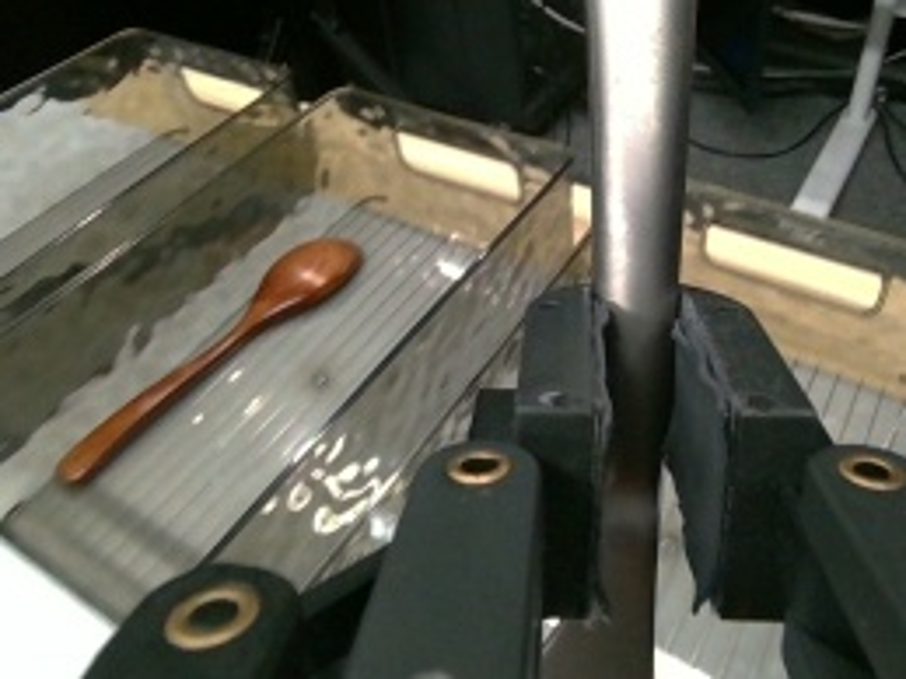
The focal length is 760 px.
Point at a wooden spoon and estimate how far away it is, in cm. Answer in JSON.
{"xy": [316, 264], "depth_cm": 41.3}
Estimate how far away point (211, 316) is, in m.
0.406
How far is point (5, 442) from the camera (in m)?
0.350
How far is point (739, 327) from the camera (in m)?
0.090
